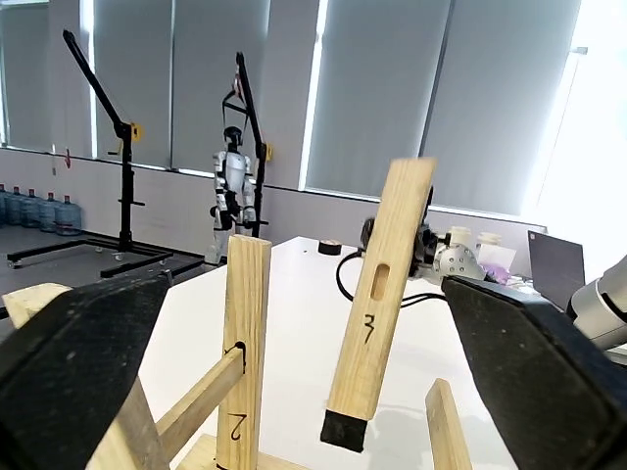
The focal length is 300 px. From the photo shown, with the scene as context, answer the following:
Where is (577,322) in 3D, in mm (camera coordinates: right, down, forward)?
(308, 77, 346)

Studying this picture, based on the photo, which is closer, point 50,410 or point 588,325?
point 50,410

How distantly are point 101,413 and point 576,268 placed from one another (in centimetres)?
113.4

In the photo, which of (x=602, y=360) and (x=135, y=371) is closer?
(x=602, y=360)

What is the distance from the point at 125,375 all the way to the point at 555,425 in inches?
3.67

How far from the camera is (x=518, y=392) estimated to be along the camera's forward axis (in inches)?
2.48

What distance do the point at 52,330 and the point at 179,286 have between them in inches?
28.76

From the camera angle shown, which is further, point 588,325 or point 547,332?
point 588,325

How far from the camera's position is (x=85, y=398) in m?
0.059

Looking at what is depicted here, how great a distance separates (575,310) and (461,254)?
0.143 meters

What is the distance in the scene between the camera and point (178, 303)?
2.116 feet

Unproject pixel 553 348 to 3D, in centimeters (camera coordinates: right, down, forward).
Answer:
(4.5, 1.7, 5.5)

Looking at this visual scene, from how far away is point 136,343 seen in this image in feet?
0.257

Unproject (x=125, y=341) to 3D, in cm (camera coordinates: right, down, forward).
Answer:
(-4.6, 2.1, 7.3)

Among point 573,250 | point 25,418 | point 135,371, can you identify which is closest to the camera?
point 25,418

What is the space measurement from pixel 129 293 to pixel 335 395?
112 mm

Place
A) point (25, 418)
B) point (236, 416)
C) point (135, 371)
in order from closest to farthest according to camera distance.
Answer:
1. point (25, 418)
2. point (135, 371)
3. point (236, 416)

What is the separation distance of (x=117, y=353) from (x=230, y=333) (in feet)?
0.552

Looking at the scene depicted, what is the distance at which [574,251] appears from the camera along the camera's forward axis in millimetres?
847

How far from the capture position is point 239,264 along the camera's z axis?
0.224 m

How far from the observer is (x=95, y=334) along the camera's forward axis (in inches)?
2.45

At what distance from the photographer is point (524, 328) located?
62 mm

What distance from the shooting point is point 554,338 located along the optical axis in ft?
0.184
